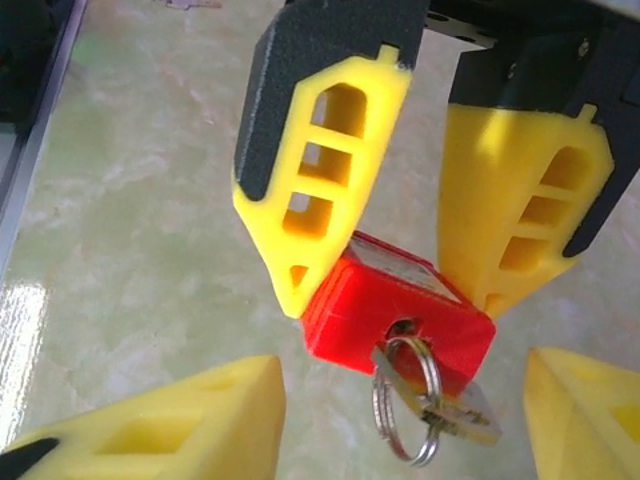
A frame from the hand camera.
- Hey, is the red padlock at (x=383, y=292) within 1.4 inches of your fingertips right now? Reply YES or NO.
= YES
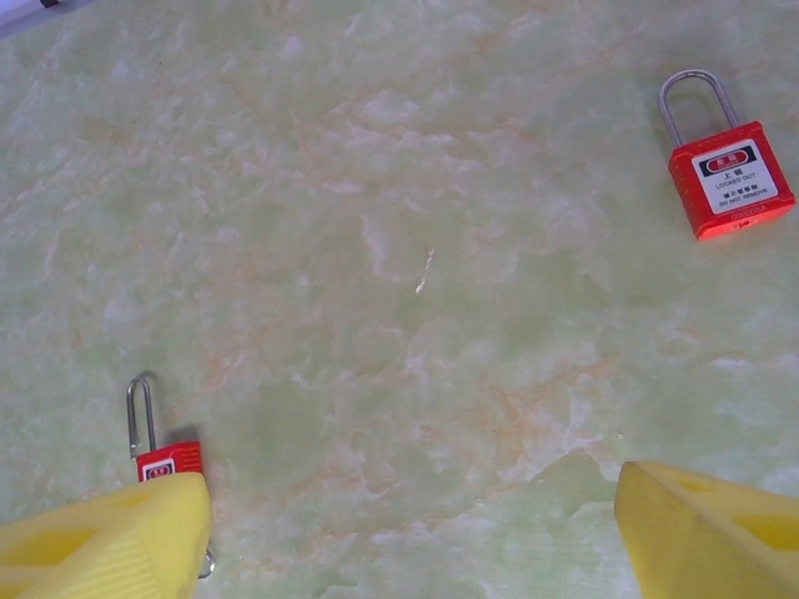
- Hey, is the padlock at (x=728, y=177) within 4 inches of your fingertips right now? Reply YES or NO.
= NO
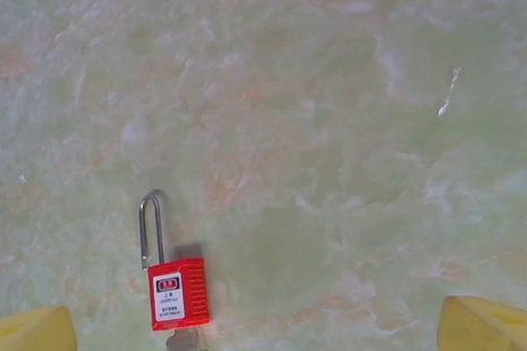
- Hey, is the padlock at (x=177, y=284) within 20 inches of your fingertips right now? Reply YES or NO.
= YES
